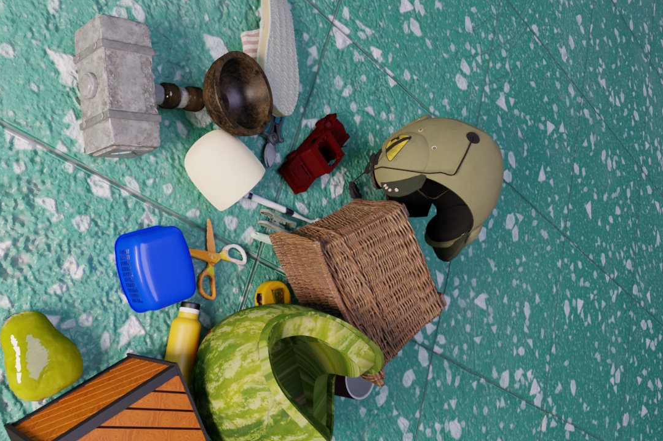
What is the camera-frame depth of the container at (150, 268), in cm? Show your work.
Edges: (144, 228), (165, 307)
Actual size across the line of sight ≈ 11.4 cm
Size in the image = √((165 − 144)² + (307 − 228)²) = 82 px
Focal length ≈ 560 px
Distance from the camera = focal length × actual size ÷ size in the image = 560 × 11.4 ÷ 82 = 77.9 cm
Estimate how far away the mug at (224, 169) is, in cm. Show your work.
Edges: (197, 140), (247, 194)
Actual size across the line of sight ≈ 11.2 cm
Size in the image = √((247 − 197)² + (194 − 140)²) = 74 px
Distance from the camera = focal length × actual size ÷ size in the image = 560 × 11.2 ÷ 74 = 84.8 cm
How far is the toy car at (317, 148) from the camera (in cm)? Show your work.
Edges: (343, 125), (288, 185)
Actual size across the line of sight ≈ 14.5 cm
Size in the image = √((343 − 288)² + (185 − 125)²) = 81 px
Distance from the camera = focal length × actual size ÷ size in the image = 560 × 14.5 ÷ 81 = 100.2 cm
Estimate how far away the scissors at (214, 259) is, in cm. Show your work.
Edges: (241, 247), (200, 294)
Actual size across the line of sight ≈ 9.7 cm
Size in the image = √((241 − 200)² + (294 − 247)²) = 62 px
Distance from the camera = focal length × actual size ÷ size in the image = 560 × 9.7 ÷ 62 = 87.6 cm
